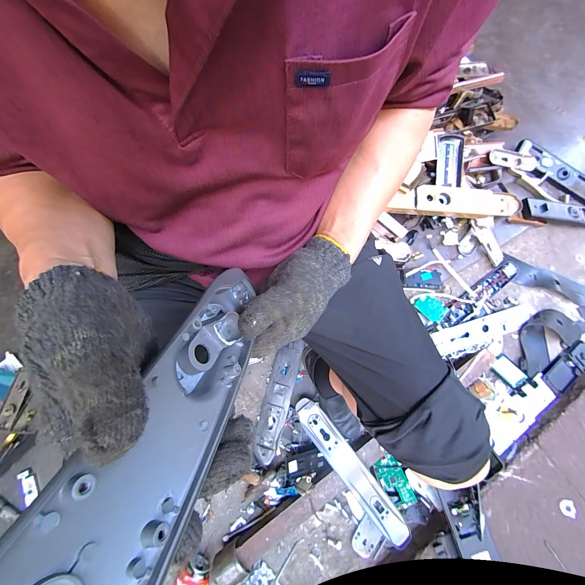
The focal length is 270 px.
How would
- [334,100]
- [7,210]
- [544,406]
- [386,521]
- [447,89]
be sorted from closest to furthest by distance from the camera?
[334,100] < [7,210] < [447,89] < [386,521] < [544,406]

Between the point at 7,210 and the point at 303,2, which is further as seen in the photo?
the point at 7,210

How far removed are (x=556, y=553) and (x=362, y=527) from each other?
1.637 feet

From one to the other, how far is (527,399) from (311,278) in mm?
940

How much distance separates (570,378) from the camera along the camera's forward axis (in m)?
0.827

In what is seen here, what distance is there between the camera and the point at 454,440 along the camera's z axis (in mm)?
282

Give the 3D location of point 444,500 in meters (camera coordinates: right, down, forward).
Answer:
(0.378, 0.518, 0.660)

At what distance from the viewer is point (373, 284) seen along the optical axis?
364mm

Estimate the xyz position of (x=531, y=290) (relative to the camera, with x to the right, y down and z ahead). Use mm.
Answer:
(804, -5, 895)

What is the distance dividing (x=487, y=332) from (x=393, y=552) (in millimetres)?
666

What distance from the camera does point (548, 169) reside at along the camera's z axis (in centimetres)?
92.6

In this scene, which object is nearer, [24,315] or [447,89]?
[24,315]

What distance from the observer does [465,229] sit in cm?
83.5

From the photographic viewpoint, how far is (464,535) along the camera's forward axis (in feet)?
2.109

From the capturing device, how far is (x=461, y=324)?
0.812 metres

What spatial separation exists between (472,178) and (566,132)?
1.812 feet

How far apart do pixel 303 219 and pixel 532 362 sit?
96.0 cm

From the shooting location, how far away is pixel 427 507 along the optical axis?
0.704 metres

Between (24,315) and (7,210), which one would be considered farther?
(7,210)

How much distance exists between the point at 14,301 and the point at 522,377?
1.499m

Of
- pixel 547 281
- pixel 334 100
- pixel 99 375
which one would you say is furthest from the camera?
pixel 547 281

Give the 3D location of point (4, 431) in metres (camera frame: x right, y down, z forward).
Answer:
(-0.703, 0.339, 0.647)

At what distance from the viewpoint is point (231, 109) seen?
181 millimetres
